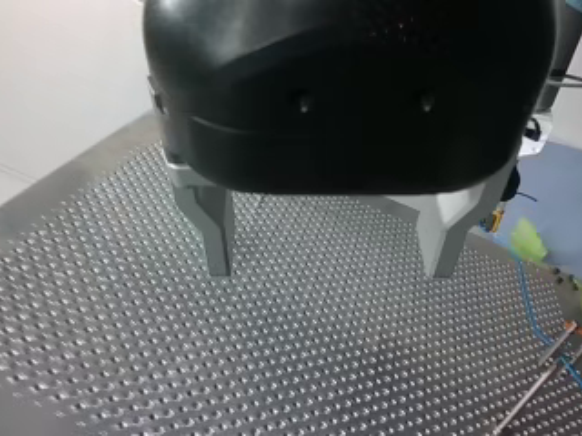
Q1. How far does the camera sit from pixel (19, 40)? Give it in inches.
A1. 62.3 inches.

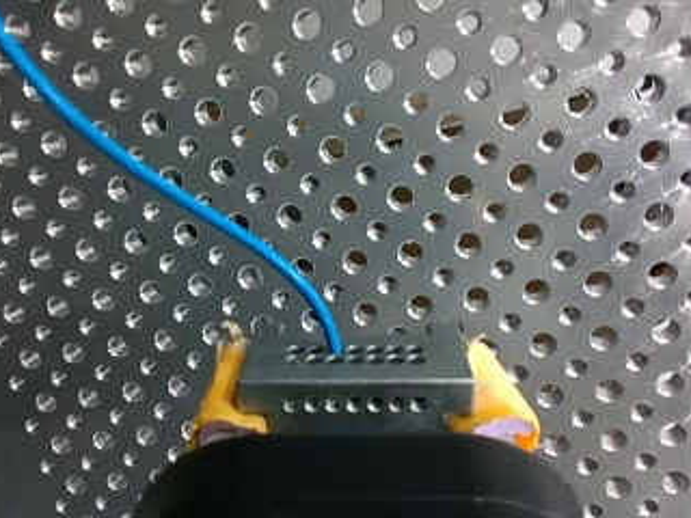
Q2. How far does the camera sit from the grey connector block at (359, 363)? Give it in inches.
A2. 4.6 inches.

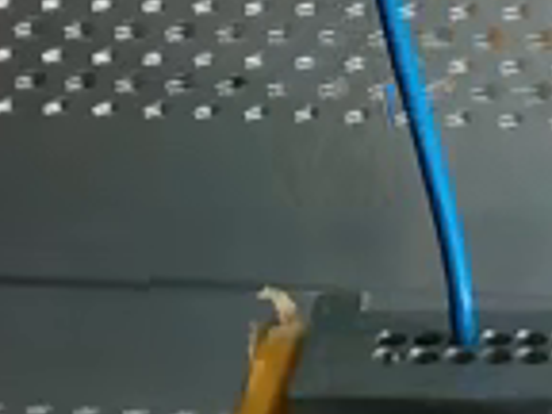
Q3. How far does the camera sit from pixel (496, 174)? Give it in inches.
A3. 17.1 inches.

